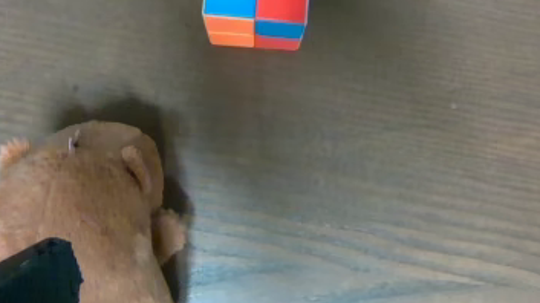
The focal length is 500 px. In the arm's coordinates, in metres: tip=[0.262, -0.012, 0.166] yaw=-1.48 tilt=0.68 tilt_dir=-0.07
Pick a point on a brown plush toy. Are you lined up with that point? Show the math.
Brown plush toy: at (75, 192)
Where the gripper would land if lowered vertically: (260, 223)
Error right in the picture ≈ -0.073 m
Error up in the picture ≈ 0.015 m
Picture right, in the arm's axes = (cos(yaw), sin(yaw)) = (cos(-1.48), sin(-1.48)) = (0.091, -0.996)
Picture up, in the arm's axes = (-sin(yaw), cos(yaw)) = (0.996, 0.091)
Move = error right × picture right + error up × picture up = -0.073 × (0.091, -0.996) + 0.015 × (0.996, 0.091) = (0.008, 0.074) m
Target = tip + move = (0.262, -0.012) + (0.008, 0.074) = (0.270, 0.062) m
Length of the move = √(0.008² + 0.074²) = 0.074 m
Lined up (within 0.02 m)? 0.074 ≥ 0.02, so no
